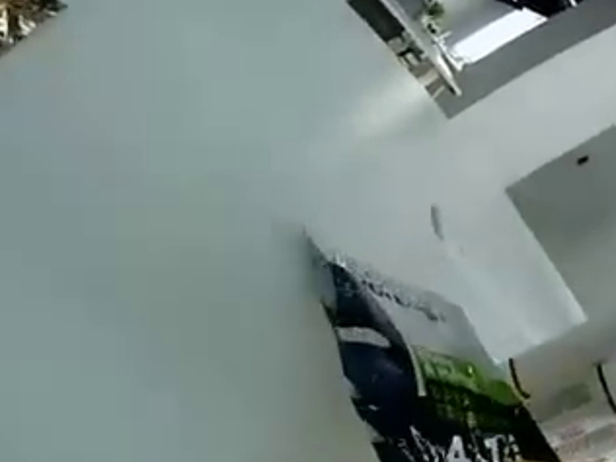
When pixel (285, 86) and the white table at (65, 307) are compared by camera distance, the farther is pixel (285, 86).
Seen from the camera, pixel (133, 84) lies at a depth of 164 millimeters.
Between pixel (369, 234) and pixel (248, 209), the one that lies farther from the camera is pixel (369, 234).
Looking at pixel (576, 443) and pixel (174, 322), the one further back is pixel (576, 443).
